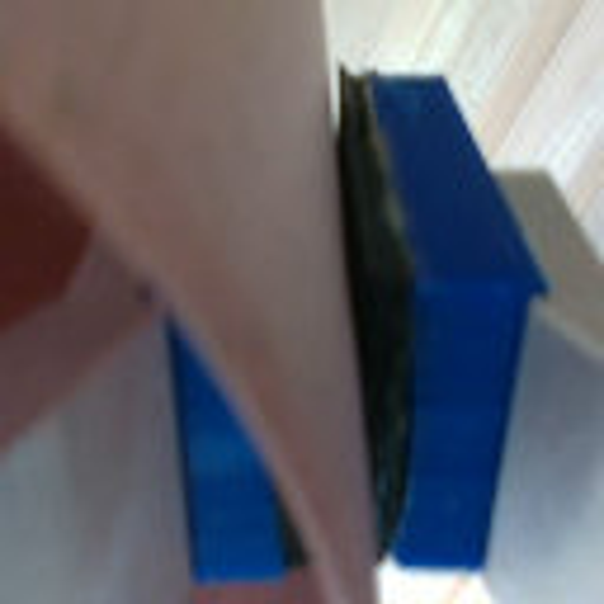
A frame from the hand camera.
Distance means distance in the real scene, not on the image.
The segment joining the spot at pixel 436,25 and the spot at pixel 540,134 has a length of twelve centimetres.
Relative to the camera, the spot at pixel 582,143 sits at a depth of fifty-four centimetres.
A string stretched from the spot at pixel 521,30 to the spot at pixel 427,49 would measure eight centimetres.
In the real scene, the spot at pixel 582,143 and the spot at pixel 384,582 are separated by forty-six centimetres, point to point.
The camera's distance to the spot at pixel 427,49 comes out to fifty-three centimetres.
